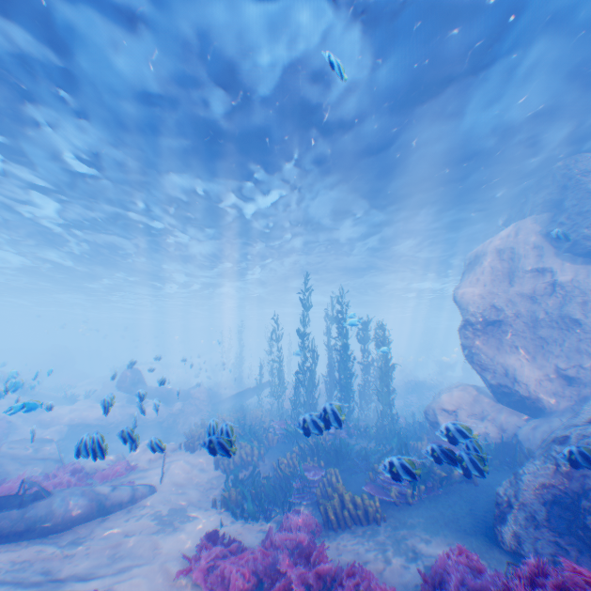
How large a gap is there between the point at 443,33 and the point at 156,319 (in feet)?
248

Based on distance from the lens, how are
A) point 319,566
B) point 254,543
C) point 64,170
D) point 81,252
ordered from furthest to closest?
point 81,252 > point 64,170 > point 254,543 > point 319,566

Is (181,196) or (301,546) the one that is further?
(181,196)

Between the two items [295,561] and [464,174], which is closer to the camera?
[295,561]

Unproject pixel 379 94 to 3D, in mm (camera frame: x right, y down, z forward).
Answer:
(2694, -6486, 9729)

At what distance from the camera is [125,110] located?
10440 millimetres

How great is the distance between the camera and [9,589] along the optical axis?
5.65m

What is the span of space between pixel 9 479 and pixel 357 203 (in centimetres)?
1790

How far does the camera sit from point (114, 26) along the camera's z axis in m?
7.79

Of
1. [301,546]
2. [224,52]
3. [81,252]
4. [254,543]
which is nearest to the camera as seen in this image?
[301,546]

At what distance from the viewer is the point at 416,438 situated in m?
12.9

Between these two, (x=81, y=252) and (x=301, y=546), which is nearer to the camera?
(x=301, y=546)

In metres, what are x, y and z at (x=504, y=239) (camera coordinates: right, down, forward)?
(9.68, -2.62, 13.99)

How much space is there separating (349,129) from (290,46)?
3.70m

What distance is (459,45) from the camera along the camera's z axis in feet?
26.9

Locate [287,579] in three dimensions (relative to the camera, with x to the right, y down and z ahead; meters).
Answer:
(-0.15, 4.90, 5.17)

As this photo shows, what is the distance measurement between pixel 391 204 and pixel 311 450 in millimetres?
13044

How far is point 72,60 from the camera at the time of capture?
8.69 meters

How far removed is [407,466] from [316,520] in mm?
3447

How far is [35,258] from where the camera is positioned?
87.8 feet

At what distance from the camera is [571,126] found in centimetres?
1100

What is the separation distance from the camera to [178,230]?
67.1 feet

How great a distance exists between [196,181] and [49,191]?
26.4 ft
